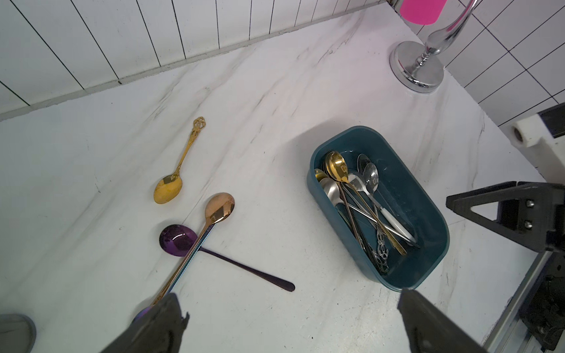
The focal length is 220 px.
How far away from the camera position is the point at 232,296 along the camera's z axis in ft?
1.057

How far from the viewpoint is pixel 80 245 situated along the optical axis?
0.304 m

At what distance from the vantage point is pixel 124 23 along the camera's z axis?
32.9 cm

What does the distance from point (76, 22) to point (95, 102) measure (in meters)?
0.117

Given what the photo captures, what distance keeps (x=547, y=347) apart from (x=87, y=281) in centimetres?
74.8

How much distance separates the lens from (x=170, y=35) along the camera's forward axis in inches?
15.10

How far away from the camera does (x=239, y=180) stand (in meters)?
0.379

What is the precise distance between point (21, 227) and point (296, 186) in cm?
38.2

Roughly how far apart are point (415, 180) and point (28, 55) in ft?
1.890

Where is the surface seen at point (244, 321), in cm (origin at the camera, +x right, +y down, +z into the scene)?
(-5.2, 19.0, 31.6)

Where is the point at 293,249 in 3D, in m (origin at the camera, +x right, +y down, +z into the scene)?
(0.019, 0.110, 0.361)

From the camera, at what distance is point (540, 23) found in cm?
47.5

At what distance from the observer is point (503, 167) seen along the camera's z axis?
1.752ft

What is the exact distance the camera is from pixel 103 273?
0.981ft

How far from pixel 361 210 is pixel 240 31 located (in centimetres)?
41.8

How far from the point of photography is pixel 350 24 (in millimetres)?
586

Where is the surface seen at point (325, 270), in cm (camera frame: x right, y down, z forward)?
(6.9, 14.1, 36.0)

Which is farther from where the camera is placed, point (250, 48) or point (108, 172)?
point (250, 48)

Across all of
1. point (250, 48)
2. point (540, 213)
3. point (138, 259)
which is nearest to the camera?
point (540, 213)

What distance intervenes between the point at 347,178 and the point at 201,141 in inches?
10.46

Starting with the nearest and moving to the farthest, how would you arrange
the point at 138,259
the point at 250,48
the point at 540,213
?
the point at 540,213, the point at 138,259, the point at 250,48

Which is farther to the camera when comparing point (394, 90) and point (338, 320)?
point (394, 90)

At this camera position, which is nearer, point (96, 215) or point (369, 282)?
point (96, 215)
